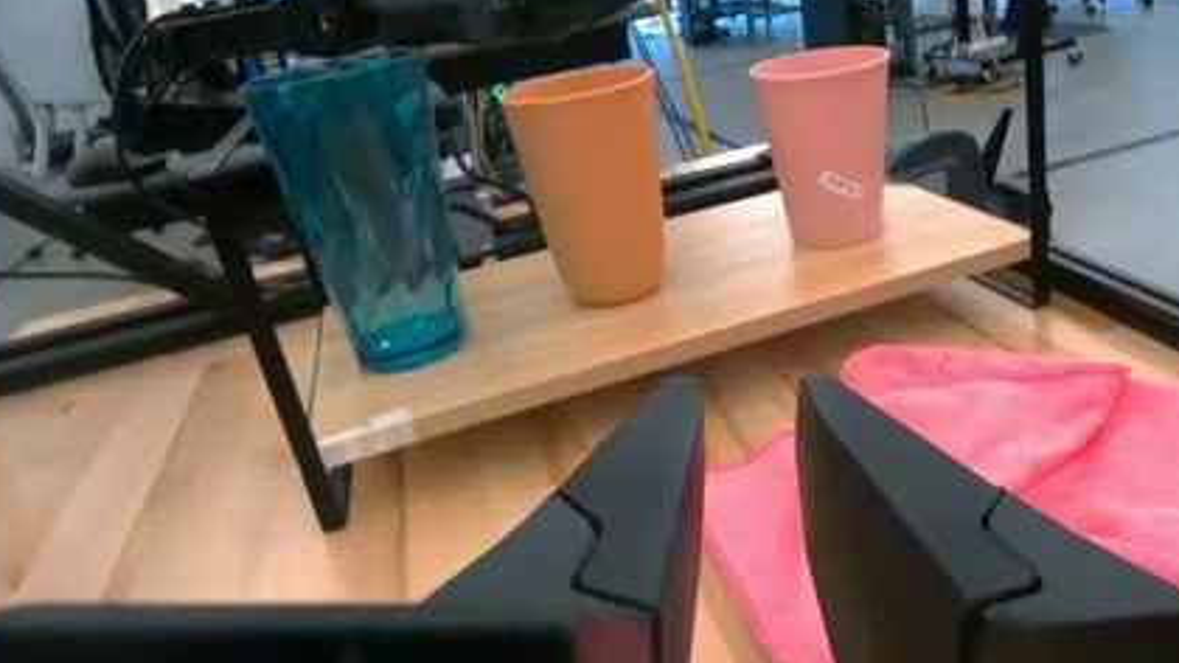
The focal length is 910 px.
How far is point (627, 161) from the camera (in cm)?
48.8
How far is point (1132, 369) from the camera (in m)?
0.451
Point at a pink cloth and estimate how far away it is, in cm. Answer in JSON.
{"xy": [1115, 448], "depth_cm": 38.0}
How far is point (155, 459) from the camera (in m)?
0.537
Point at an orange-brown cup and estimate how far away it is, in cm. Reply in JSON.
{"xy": [585, 110], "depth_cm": 46.9}
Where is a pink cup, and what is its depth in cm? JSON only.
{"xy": [823, 85], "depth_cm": 51.2}
